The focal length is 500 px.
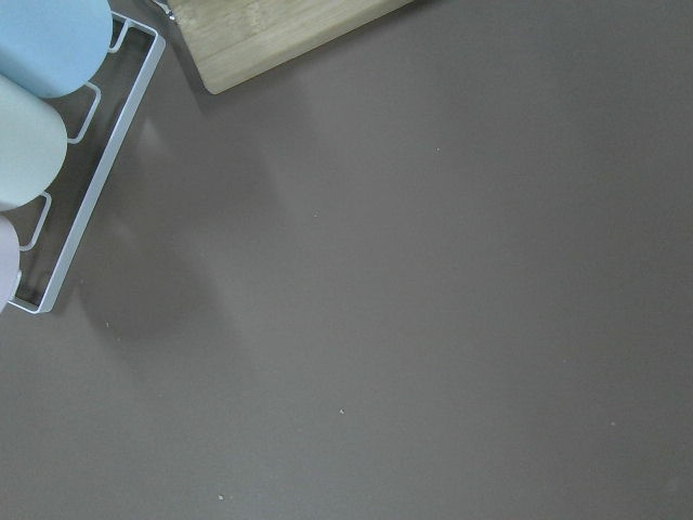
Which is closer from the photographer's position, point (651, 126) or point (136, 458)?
point (651, 126)

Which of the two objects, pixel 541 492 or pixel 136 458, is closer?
pixel 541 492

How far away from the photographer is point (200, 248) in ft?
1.210

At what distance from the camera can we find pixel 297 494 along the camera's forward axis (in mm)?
360

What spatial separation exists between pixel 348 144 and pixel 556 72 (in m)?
0.153

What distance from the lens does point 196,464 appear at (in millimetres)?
366

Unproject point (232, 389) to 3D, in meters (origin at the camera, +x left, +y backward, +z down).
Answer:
(0.083, -0.365, 0.092)

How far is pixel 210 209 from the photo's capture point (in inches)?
14.52

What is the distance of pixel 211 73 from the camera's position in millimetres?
357

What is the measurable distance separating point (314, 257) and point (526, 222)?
151 mm

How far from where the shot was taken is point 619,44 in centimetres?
34.8

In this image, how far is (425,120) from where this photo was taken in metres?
0.358

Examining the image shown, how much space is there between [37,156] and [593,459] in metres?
0.399

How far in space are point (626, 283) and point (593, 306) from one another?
27 mm

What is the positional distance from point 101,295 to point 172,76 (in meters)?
0.171

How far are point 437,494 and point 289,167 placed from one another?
0.835 feet

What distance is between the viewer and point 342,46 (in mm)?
364

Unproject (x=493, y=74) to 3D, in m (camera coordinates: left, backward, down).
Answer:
(-0.103, -0.355, -0.133)

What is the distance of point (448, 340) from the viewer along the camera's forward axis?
1.161 feet

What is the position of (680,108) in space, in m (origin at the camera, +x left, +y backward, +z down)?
(-0.229, -0.344, -0.106)
